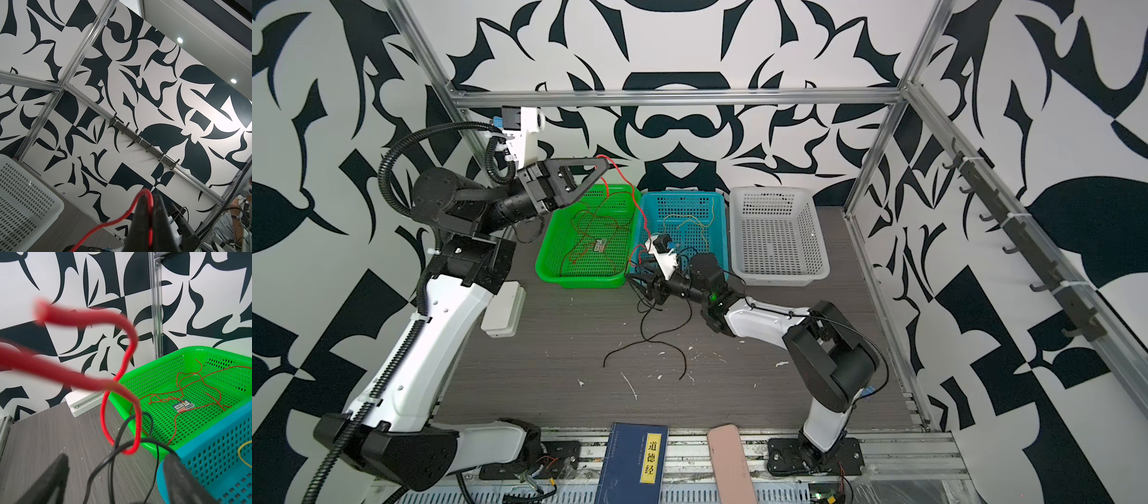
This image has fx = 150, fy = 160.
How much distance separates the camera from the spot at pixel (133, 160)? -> Along the camera's viewing axis, the spot at pixel (133, 160) is 80.8 cm out.
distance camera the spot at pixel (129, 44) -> The camera sees the spot at pixel (129, 44) at a depth of 74.2 cm.
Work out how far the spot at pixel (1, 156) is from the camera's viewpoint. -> The camera sees the spot at pixel (1, 156) at a depth of 68.6 cm.
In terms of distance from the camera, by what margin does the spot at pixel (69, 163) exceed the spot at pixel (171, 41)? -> How much farther the spot at pixel (69, 163) is than the spot at pixel (171, 41) from the camera: 17.3 cm.
